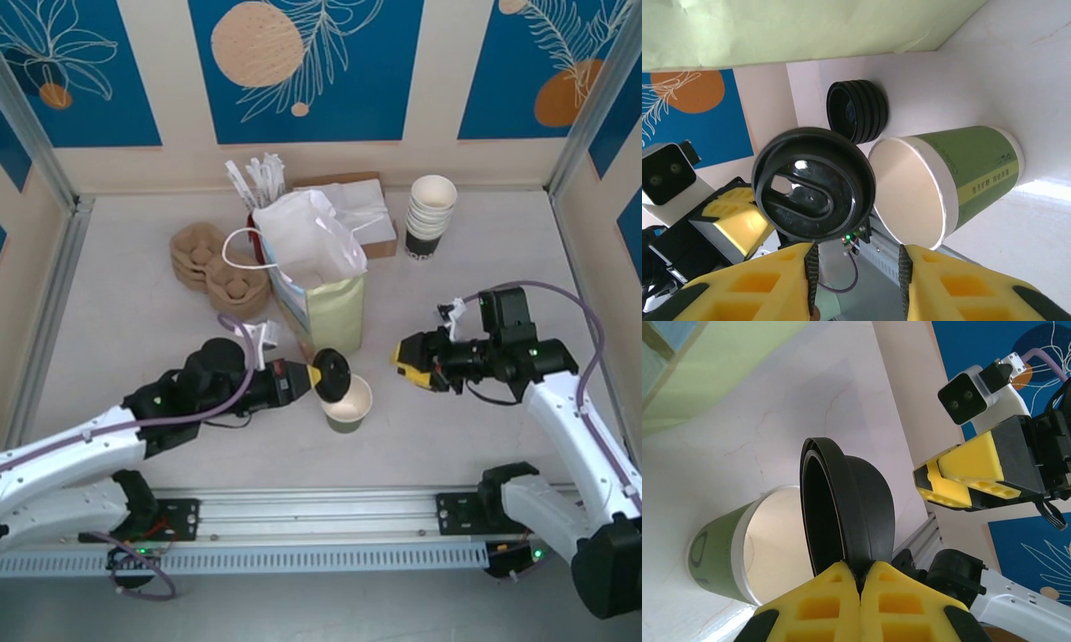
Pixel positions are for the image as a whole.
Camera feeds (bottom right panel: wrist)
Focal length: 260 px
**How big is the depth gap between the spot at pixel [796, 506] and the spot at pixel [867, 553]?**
129 mm.

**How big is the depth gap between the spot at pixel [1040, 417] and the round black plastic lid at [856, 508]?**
116 mm.

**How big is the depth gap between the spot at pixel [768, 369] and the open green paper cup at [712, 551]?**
163 mm.

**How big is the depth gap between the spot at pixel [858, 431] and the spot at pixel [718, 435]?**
220 mm.

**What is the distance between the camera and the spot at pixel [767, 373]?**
Roughly 339 mm from the viewpoint.

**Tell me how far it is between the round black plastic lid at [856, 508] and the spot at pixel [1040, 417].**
My estimate is 195 mm.

